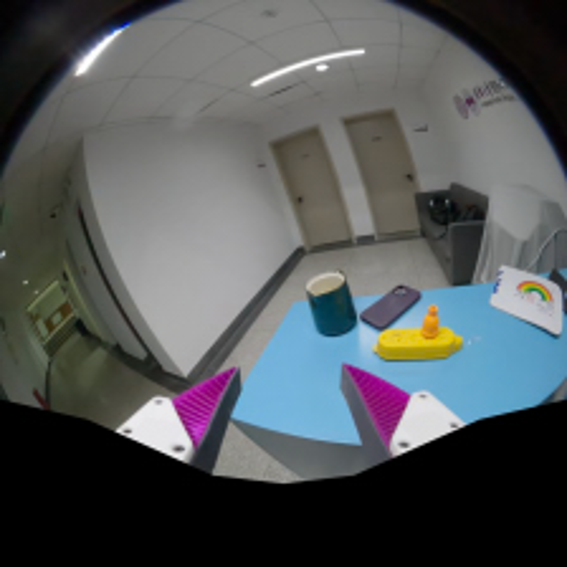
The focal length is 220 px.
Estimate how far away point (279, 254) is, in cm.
340.5
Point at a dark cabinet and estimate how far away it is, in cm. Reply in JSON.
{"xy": [459, 234], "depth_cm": 127.4}
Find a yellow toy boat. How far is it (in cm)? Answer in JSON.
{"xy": [421, 335], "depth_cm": 34.2}
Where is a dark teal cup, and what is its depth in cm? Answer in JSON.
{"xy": [332, 305], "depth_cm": 44.8}
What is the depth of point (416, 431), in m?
0.062
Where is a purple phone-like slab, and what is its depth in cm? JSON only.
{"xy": [391, 307], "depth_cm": 47.9}
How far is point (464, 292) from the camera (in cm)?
42.2
